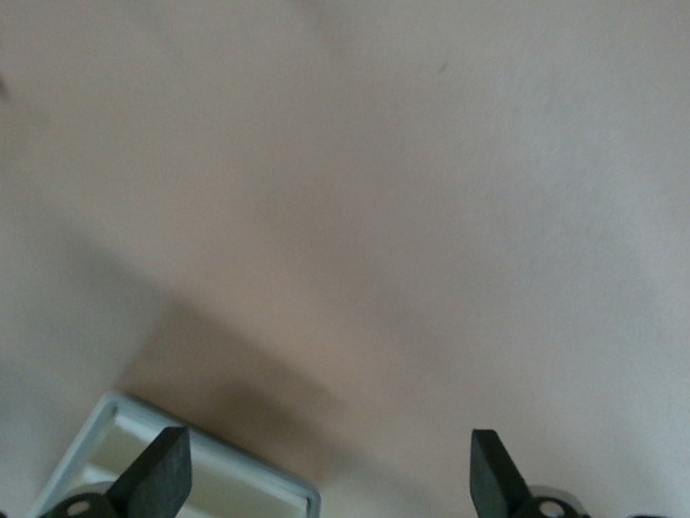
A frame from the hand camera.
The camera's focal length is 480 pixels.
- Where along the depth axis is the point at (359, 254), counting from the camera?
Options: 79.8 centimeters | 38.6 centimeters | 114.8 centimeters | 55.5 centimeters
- 38.6 centimeters
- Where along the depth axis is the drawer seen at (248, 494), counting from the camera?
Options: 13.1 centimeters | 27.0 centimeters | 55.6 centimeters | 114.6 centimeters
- 55.6 centimeters
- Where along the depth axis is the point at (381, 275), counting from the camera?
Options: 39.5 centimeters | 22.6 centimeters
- 39.5 centimeters
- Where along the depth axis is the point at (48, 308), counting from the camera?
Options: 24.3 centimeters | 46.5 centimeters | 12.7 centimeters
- 46.5 centimeters
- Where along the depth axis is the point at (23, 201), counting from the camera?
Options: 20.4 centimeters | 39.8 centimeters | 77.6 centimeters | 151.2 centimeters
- 39.8 centimeters
